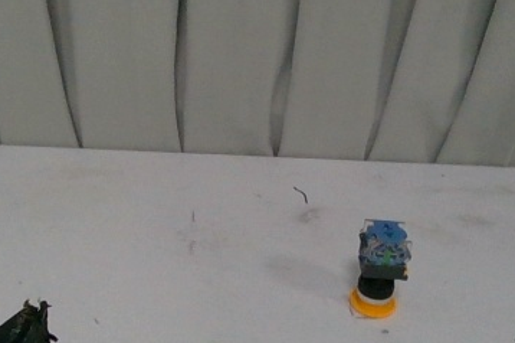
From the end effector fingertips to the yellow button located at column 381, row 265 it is 36.2 centimeters.
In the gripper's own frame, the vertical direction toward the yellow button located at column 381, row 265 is down.
